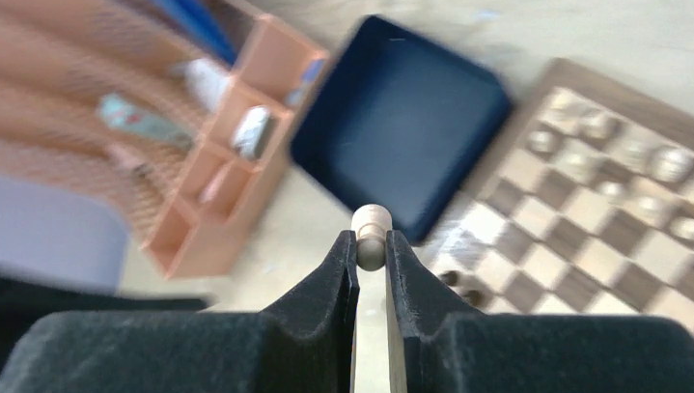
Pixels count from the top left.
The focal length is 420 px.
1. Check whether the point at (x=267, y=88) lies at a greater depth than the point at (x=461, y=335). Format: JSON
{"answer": true}
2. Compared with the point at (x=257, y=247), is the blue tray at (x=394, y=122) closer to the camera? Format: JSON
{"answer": true}
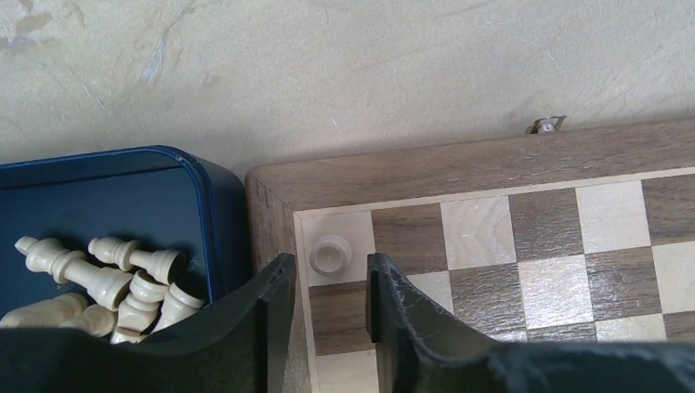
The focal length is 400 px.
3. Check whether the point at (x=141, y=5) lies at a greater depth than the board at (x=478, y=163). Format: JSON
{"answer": true}
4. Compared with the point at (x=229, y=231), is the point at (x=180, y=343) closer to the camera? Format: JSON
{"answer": true}
